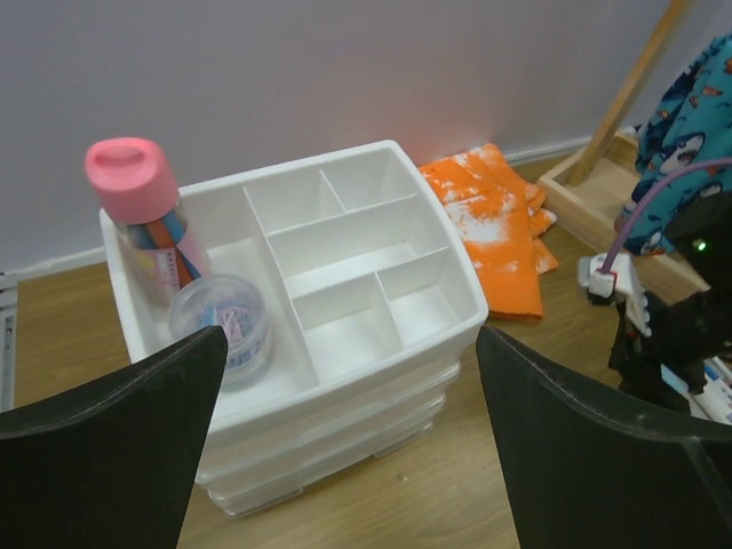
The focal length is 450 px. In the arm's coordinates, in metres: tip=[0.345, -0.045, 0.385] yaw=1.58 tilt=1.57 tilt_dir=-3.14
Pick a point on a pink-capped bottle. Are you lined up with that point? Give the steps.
Pink-capped bottle: pixel (128, 168)
Where the gripper would land if lowered straight down: (326, 540)
Offset right in the picture ~ -0.120 m
Offset up in the picture ~ 0.118 m
Picture right, in the arm's axes = (cos(yaw), sin(yaw)) = (cos(1.58), sin(1.58)) = (-0.009, 1.000)
Picture up, in the arm's axes = (-sin(yaw), cos(yaw)) = (-1.000, -0.009)
Move = offset right * picture right + offset up * picture up = -0.120 * (-0.009, 1.000) + 0.118 * (-1.000, -0.009) = (-0.117, -0.121) m
Goal = tip + move = (0.345, -0.045) + (-0.117, -0.121) = (0.228, -0.166) m
Distance to move = sqrt((-0.117)**2 + (-0.121)**2) = 0.168 m
Lined up (within 0.02 m)? 0.168 >= 0.02, so no
